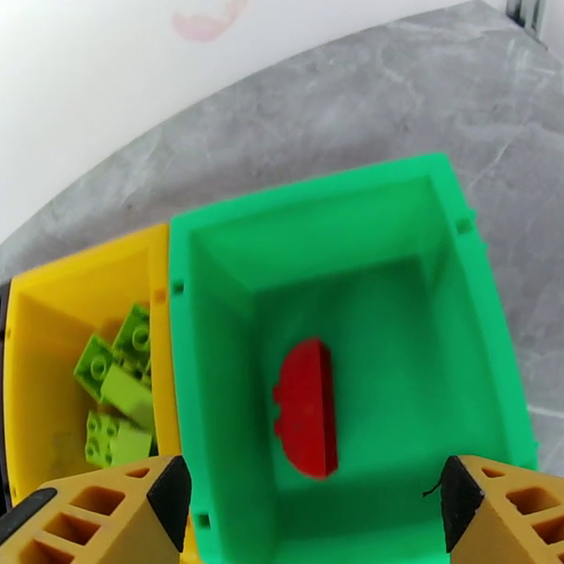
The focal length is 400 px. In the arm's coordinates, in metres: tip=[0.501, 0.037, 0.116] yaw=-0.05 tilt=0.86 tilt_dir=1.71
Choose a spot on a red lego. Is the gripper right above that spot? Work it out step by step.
Red lego: pixel (306, 408)
Where the gripper would land: (360, 452)
Error right in the image: about -0.019 m
Error up in the image: about 0.022 m
Image right, in the arm's axes = (cos(yaw), sin(yaw)) = (cos(-0.05), sin(-0.05)) = (0.999, -0.050)
Image up, in the arm's axes = (-sin(yaw), cos(yaw)) = (0.050, 0.999)
Move = error right * image right + error up * image up = -0.019 * (0.999, -0.050) + 0.022 * (0.050, 0.999) = (-0.018, 0.023) m
Goal = tip + move = (0.501, 0.037) + (-0.018, 0.023) = (0.483, 0.060) m
Distance to move = sqrt((-0.018)^2 + 0.023^2) = 0.029 m
Lined up (within 0.02 m)? 0.029 >= 0.02, so no
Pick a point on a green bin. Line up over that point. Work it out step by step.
Green bin: pixel (301, 192)
Where the gripper would land: (360, 452)
Error right in the image: about -0.011 m
Error up in the image: about 0.102 m
Image right, in the arm's axes = (cos(yaw), sin(yaw)) = (cos(-0.05), sin(-0.05)) = (0.999, -0.050)
Image up, in the arm's axes = (-sin(yaw), cos(yaw)) = (0.050, 0.999)
Move = error right * image right + error up * image up = -0.011 * (0.999, -0.050) + 0.102 * (0.050, 0.999) = (-0.006, 0.102) m
Goal = tip + move = (0.501, 0.037) + (-0.006, 0.102) = (0.495, 0.139) m
Distance to move = sqrt((-0.006)^2 + 0.102^2) = 0.102 m
Lined up before the move (within 0.02 m)? 0.102 >= 0.02, so no
